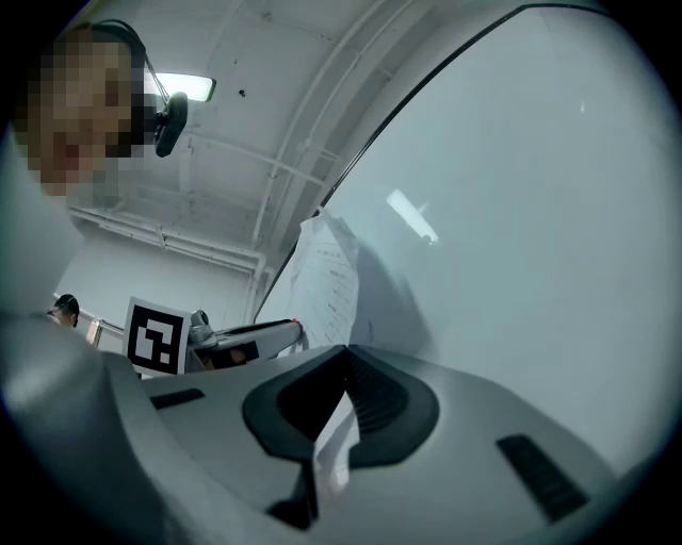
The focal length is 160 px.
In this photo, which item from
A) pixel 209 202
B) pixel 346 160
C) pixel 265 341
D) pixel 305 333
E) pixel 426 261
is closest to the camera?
pixel 426 261

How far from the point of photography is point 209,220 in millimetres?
1954

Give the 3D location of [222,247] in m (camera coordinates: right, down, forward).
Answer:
(-1.476, -0.261, 1.680)

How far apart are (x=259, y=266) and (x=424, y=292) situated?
2096 millimetres

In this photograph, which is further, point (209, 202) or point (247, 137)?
point (209, 202)

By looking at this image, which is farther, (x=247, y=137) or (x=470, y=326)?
(x=247, y=137)

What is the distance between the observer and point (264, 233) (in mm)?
2296

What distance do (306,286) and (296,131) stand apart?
187.5cm

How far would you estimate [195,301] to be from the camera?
4.792 ft

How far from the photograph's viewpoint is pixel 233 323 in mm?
1595

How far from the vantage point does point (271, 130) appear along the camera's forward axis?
1.29 metres

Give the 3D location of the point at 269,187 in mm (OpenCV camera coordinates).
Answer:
(-903, -984, 1730)

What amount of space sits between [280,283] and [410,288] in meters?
0.34

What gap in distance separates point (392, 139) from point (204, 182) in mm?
2647

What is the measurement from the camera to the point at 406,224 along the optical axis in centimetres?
11.8

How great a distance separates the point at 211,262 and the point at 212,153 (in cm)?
136.1

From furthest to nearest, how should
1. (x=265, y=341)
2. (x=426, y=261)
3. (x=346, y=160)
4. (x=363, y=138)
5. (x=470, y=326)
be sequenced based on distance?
1. (x=346, y=160)
2. (x=363, y=138)
3. (x=265, y=341)
4. (x=426, y=261)
5. (x=470, y=326)

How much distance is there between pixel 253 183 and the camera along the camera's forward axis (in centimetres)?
183.7

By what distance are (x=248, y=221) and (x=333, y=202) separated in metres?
2.63

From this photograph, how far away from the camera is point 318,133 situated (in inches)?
52.77

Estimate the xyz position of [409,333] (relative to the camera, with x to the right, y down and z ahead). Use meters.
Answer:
(0.041, 0.041, 0.092)

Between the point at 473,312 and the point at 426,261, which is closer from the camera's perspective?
the point at 473,312

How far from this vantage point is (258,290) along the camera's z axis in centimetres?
201.4
